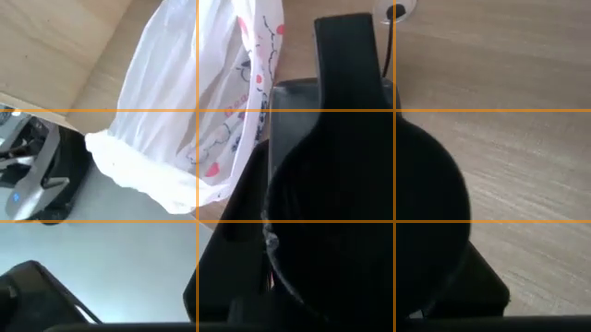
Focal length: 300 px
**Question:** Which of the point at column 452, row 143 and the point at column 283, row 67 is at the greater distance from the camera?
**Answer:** Looks like the point at column 283, row 67.

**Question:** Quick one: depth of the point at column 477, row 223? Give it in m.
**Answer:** Depth: 0.262 meters.

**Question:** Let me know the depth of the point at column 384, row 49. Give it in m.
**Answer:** The point at column 384, row 49 sits about 0.353 meters away.

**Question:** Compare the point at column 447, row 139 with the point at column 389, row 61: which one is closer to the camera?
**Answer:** The point at column 447, row 139 is closer to the camera.

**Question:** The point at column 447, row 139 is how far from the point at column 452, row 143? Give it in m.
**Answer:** Straight line: 0.006 meters.

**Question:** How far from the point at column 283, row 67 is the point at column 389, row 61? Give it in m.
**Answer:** Around 0.137 meters.

